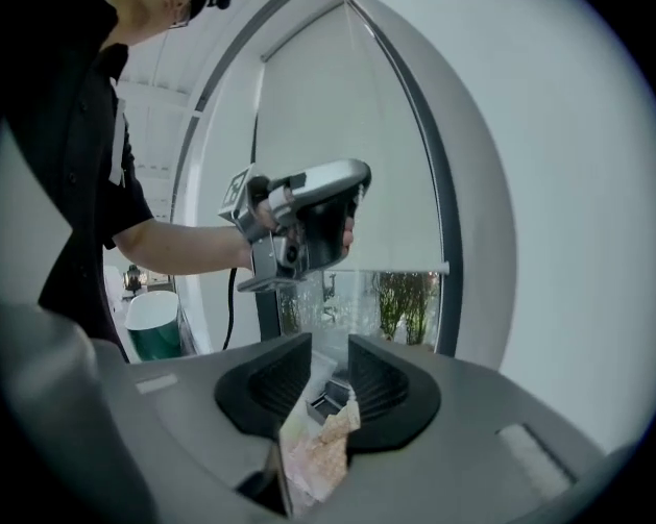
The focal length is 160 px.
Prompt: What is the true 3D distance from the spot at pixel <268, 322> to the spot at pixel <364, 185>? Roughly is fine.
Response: 75 cm

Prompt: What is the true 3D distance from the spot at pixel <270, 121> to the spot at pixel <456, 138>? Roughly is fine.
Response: 74 cm

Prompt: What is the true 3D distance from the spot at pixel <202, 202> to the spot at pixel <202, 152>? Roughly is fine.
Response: 24 cm

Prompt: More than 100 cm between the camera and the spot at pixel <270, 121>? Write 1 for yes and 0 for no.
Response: 0

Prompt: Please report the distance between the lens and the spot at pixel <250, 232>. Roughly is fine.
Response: 17 cm

